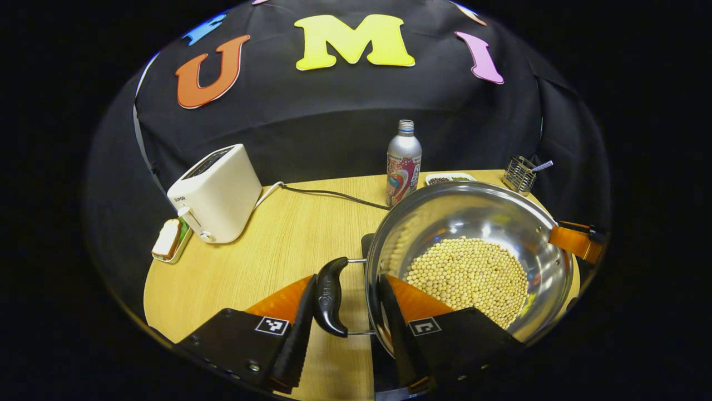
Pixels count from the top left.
In camera coordinates, point (342,191) has a depth of 40cm.
In the depth comparison of point (300,294) and the toaster at (217,192), the closer one is point (300,294).
By my estimate, point (443,157) is 55cm from the camera.
Seen from the camera, point (291,317) lies at a depth of 8cm.
By my estimate, point (414,241) is 21cm from the camera.
The depth at point (453,196) is 21cm.
The camera is separated from point (298,191) by 41cm.
